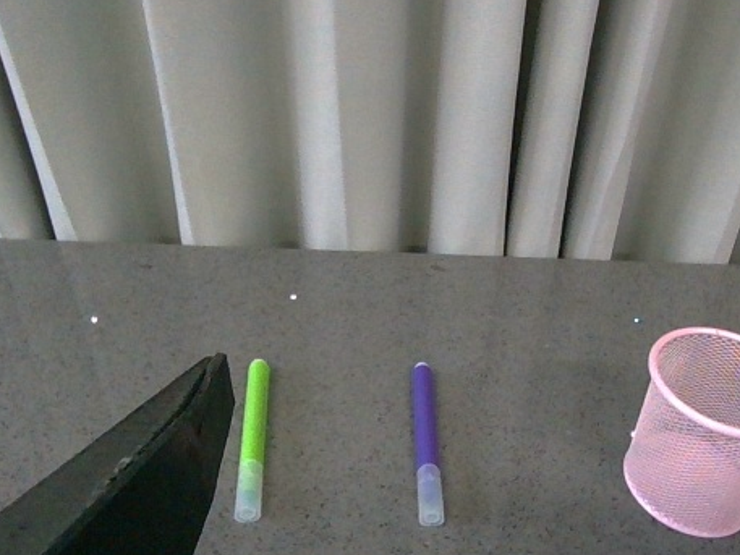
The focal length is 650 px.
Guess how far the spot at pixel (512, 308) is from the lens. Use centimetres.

58.6 cm

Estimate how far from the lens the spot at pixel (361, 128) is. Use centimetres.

59.2 cm

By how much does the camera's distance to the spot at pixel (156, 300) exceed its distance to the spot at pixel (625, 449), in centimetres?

15.0 cm

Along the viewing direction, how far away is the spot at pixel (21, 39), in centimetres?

54.6 cm

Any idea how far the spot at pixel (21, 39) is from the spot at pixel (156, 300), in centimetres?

24.2 cm

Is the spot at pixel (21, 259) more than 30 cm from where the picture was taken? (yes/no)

Yes

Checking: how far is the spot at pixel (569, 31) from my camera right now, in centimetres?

51.4 cm

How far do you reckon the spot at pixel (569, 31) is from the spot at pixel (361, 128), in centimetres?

20.0 cm

